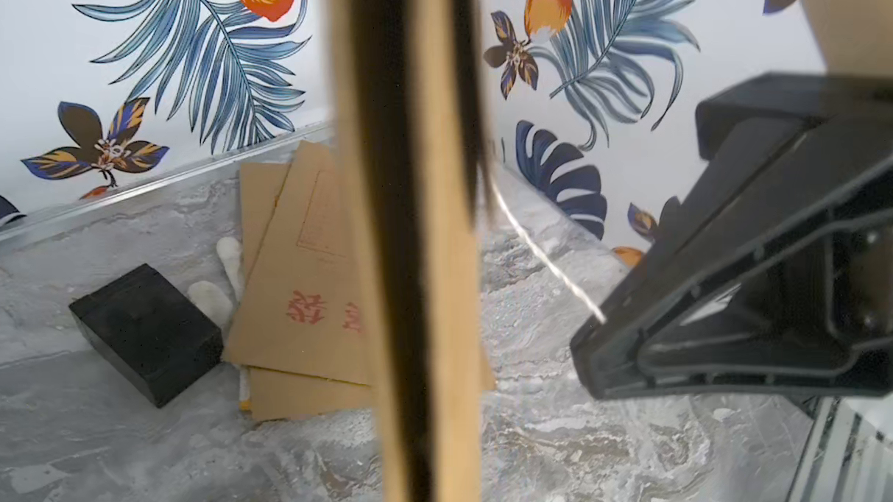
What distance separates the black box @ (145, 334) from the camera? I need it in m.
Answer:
0.410 m
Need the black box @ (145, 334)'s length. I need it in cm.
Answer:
10.9 cm
